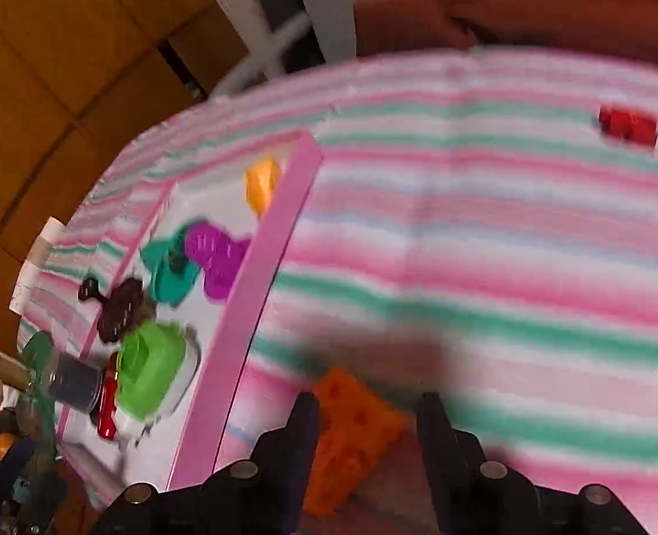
Of the spot at pixel (351, 149) and the spot at pixel (462, 392), the more distant from the viewpoint is the spot at pixel (351, 149).
Of the spot at pixel (560, 346) and the spot at pixel (363, 227), the more distant from the viewpoint is the spot at pixel (363, 227).
Of the spot at pixel (179, 408) and the spot at pixel (593, 404), the more distant from the viewpoint is the spot at pixel (179, 408).
In camera coordinates, the spot at pixel (230, 365) has a depth of 19.1 cm.
From the spot at pixel (179, 408) to the spot at pixel (560, 346) it is 22.3 cm.
